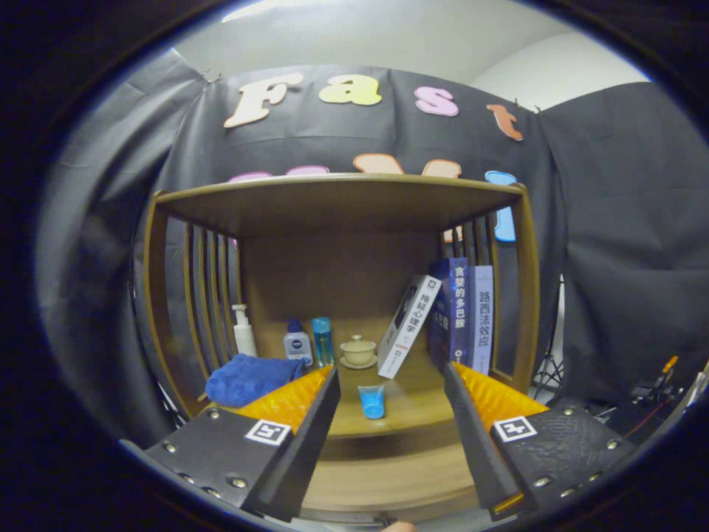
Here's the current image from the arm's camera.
**Question:** Depth-wise, the folded blue towel at (249, 376) or the small blue cup at (371, 402): which comes first?
**Answer:** The small blue cup

**Question:** Say the depth of the leaning book at (407, 326). Answer in mm.
**Answer:** 435 millimeters

**Question:** How far off is the small blue cup at (371, 402) from the leaning book at (407, 326)? Answer in mm.
**Answer:** 182 millimeters

**Question:** From this vantage point, how far off is point (386, 103)? Answer in mm.
**Answer:** 686 millimeters

**Question:** From where this photo was taken, how far away is point (358, 236)? Answer in mm.
**Answer:** 622 millimeters

**Question:** Is the camera closer to point (543, 270) than to point (475, 401)?
**Answer:** No

